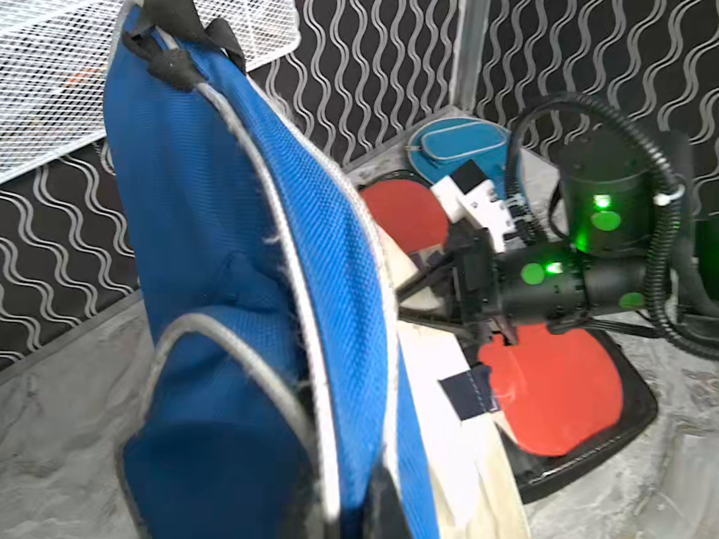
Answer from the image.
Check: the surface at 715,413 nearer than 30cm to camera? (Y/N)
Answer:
N.
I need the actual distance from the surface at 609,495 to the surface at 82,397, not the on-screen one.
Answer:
642mm.
